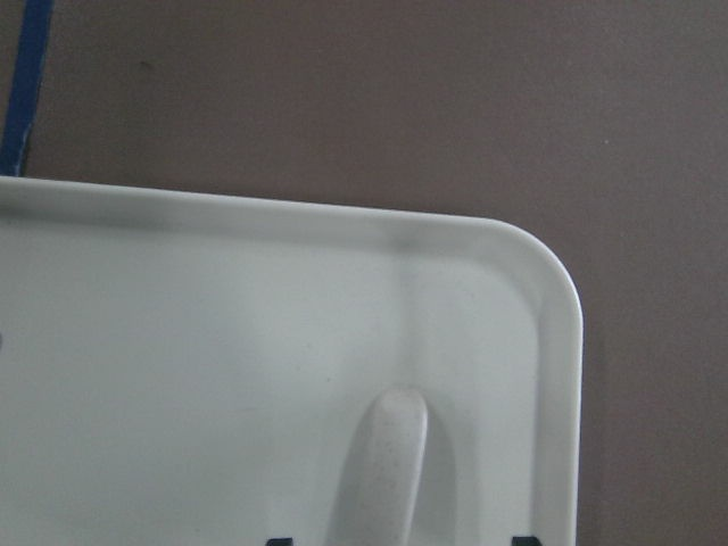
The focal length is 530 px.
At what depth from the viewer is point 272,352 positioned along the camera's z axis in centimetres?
17.3

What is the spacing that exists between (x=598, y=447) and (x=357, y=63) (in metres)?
0.155

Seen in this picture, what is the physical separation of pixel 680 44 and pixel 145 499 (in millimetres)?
244

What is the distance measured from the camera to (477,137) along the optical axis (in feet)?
0.611

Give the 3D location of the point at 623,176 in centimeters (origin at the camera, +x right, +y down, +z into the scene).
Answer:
(9.2, -3.5, 18.7)

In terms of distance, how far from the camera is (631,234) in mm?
184

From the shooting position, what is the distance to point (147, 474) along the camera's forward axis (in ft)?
0.548

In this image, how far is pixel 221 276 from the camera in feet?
0.576

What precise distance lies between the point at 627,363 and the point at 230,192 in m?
0.147

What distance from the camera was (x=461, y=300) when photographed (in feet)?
0.580

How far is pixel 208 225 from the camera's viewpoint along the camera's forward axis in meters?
0.177

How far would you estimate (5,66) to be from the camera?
0.183 meters

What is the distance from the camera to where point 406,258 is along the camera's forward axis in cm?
17.8

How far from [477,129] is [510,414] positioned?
0.098 meters

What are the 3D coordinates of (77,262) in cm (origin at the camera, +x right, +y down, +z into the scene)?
(-9.5, -0.5, 17.5)

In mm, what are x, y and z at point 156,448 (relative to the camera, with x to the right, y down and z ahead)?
(-66, 55, 168)

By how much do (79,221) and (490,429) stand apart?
15.2 cm
